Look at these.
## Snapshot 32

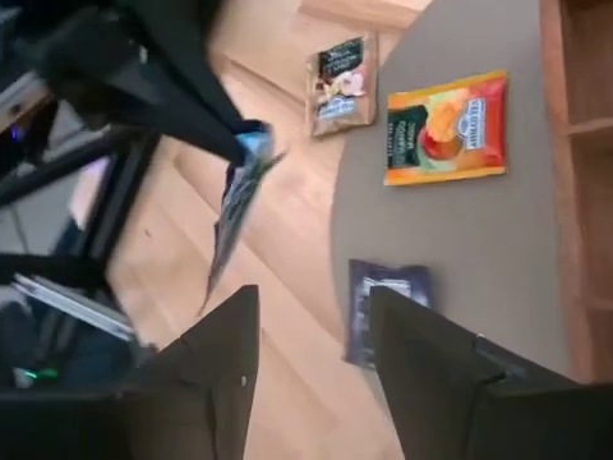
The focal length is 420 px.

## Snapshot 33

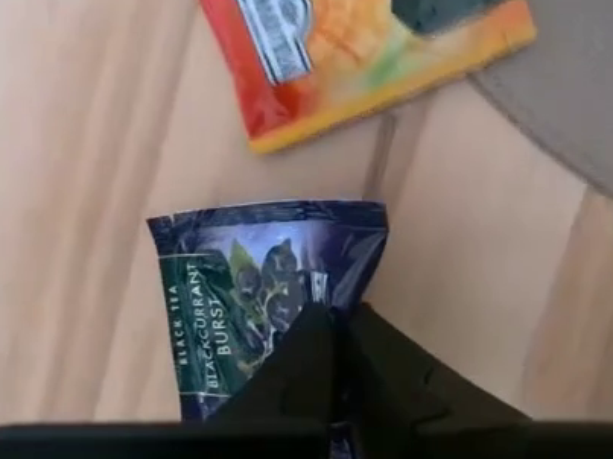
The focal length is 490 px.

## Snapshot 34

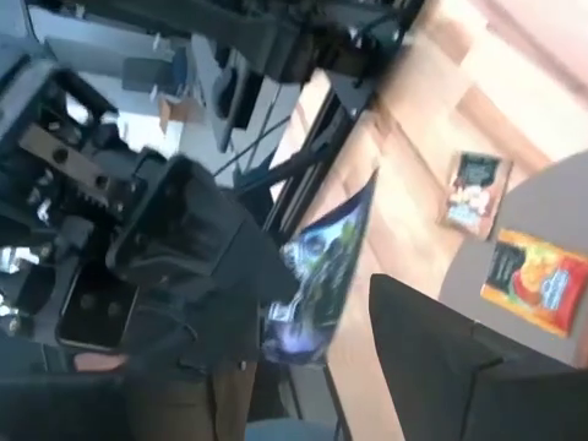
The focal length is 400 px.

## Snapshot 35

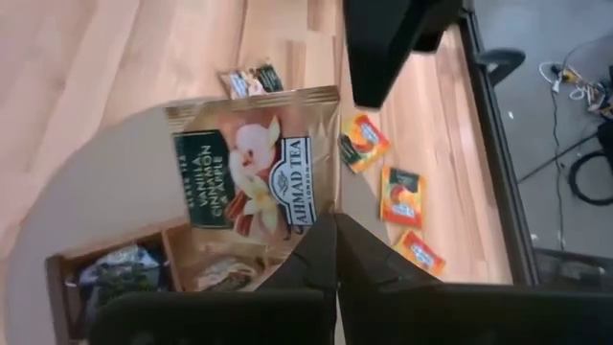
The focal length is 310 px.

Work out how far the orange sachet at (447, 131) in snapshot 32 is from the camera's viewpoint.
Approx. 27.1 cm.
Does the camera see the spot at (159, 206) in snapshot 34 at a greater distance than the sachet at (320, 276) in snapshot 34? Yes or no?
Yes.
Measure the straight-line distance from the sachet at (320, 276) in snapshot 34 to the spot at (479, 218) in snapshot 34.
Approx. 28.7 cm.
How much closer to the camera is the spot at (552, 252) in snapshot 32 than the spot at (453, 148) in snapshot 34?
18.3 cm.
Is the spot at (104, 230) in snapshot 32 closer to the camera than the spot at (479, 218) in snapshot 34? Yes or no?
No.
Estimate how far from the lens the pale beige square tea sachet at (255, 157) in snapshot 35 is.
Approx. 12.5 cm.
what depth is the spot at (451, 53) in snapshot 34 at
Approx. 42.2 cm.
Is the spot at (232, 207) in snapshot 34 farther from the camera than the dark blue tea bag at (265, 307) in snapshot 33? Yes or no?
Yes.
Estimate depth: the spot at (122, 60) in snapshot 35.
Approx. 37.5 cm.
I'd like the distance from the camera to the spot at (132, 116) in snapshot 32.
Approx. 16.8 cm.
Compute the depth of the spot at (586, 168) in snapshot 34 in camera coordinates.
Approx. 30.2 cm.
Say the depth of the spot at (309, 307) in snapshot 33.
Approx. 10.2 cm.
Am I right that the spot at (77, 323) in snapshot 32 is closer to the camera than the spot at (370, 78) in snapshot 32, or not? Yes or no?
No.
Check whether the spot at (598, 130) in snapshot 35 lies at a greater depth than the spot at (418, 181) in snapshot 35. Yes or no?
Yes.
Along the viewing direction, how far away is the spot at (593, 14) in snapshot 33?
Approx. 12.2 cm.
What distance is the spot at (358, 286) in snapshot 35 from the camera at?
Approx. 7.3 cm.
